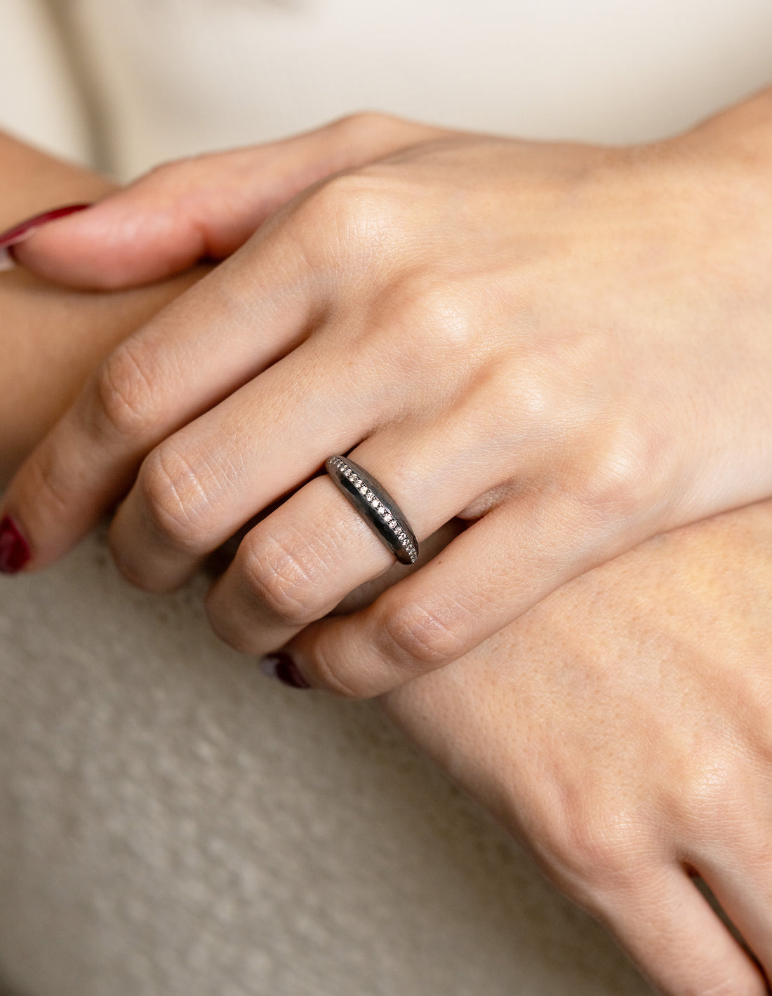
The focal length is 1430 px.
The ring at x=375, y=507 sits eight inches from the camera.
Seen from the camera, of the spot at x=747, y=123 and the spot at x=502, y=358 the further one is the spot at x=747, y=123.
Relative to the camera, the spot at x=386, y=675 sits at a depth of nine inches.
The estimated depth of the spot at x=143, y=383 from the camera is nine inches.
